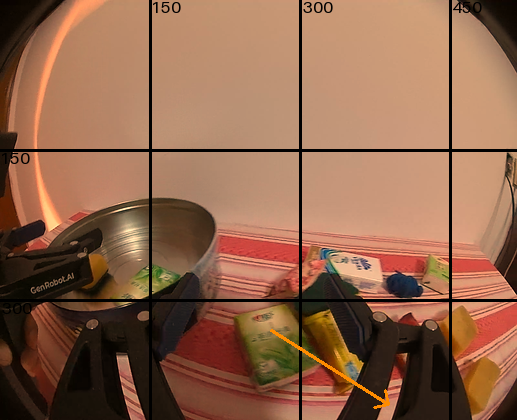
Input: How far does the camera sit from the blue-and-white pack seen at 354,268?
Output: ~9.3 inches
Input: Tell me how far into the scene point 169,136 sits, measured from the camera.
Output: ~12.5 inches
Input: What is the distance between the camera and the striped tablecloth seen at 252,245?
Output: ~13.5 inches
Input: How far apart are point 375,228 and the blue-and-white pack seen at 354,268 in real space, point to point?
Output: ~6.9 inches
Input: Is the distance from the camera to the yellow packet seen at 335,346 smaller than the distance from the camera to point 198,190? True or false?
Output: True
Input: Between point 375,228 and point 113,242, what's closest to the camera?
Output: Point 113,242
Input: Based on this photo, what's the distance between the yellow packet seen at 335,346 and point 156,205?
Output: ~12.4 inches
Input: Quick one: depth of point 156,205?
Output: ~11.7 inches
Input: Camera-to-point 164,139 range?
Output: ~12.7 inches
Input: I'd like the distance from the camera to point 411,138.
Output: ~10.2 inches
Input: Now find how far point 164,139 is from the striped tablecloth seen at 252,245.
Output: ~10.3 inches
